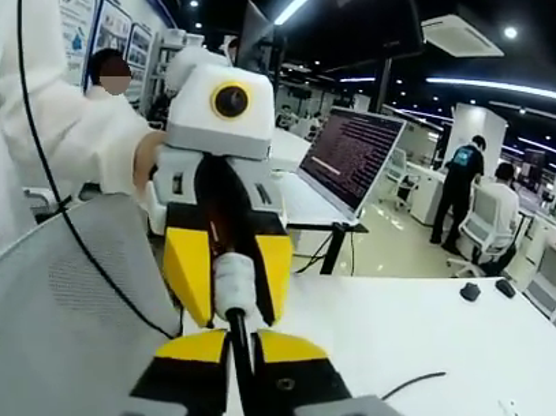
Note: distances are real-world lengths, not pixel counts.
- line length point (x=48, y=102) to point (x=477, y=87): 6.055 m
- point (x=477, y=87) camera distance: 4.150 m
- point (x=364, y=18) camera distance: 0.502 m
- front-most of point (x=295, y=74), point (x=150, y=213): point (x=150, y=213)
